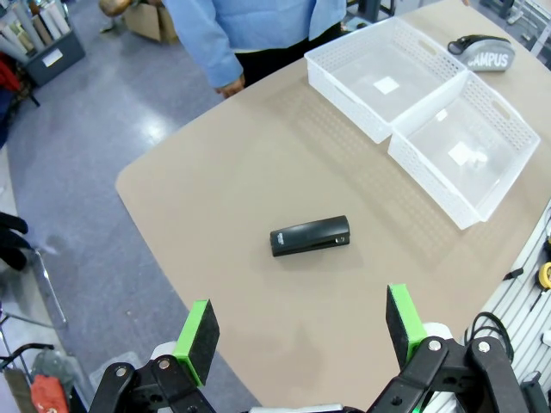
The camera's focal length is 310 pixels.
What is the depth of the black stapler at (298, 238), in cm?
44.3
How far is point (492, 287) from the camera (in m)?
0.436
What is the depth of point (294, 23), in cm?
62.8
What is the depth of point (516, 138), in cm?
51.1
